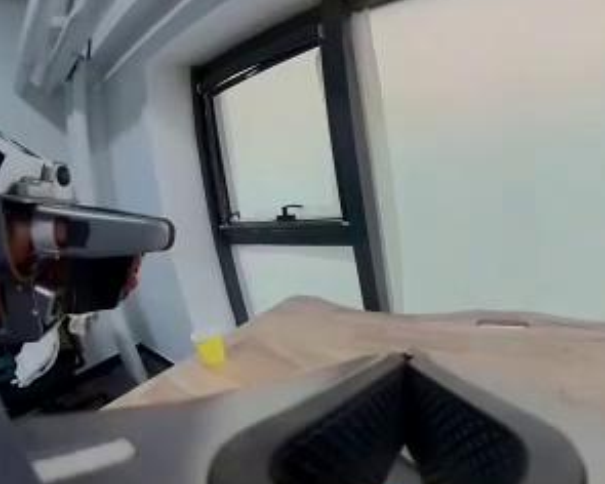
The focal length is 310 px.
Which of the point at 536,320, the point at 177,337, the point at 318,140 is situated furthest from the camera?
the point at 177,337

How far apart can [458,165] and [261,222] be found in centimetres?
99.2

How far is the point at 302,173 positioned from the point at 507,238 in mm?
887

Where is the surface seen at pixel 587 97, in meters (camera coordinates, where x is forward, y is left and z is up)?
(0.571, -0.786, 0.415)

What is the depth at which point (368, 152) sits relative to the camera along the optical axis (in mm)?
1081

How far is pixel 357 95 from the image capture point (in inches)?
40.39

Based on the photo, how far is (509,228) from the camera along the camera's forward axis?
2.772 feet

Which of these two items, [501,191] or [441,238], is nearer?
[501,191]

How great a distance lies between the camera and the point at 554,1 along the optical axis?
54.1 cm

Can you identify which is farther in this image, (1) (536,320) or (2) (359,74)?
(2) (359,74)

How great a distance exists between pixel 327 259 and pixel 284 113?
0.66 m

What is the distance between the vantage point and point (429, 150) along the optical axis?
957 mm

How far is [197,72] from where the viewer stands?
5.193 feet

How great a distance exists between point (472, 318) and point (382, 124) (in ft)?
2.44

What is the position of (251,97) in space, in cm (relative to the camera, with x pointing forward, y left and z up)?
(144.0, 27.2, 67.5)

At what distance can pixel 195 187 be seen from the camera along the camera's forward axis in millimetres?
1683

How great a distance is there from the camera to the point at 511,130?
75.4 cm

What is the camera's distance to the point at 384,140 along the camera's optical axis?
105.9 centimetres

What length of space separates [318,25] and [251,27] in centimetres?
33.6

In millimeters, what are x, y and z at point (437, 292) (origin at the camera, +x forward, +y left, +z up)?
(1089, -497, -201)

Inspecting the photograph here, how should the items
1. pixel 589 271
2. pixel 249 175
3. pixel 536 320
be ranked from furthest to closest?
pixel 249 175 → pixel 589 271 → pixel 536 320

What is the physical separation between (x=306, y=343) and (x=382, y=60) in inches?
37.64
